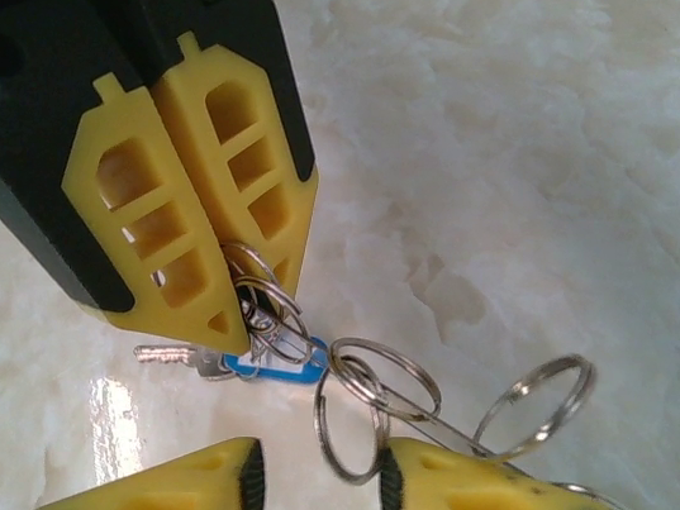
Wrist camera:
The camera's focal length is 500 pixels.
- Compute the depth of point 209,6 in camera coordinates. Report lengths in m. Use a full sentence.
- Point 209,6 is at a depth of 0.09 m.
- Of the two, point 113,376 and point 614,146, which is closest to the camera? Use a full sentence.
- Of point 614,146 and point 113,376, the one nearer the lens is point 113,376.
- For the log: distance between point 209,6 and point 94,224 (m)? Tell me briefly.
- Straight-line distance, point 209,6 to point 94,224: 0.04 m.
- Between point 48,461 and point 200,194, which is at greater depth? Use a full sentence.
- Of point 48,461 and point 200,194, the one farther from the camera is point 48,461.
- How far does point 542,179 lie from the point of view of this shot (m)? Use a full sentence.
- The z-distance from the camera to point 542,179 is 0.26 m.
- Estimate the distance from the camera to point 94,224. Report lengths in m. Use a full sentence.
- From the lens, point 94,224 is about 0.08 m away.
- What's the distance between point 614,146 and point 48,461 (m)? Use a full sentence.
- The vector from point 614,146 to point 48,461 has a length of 0.31 m.
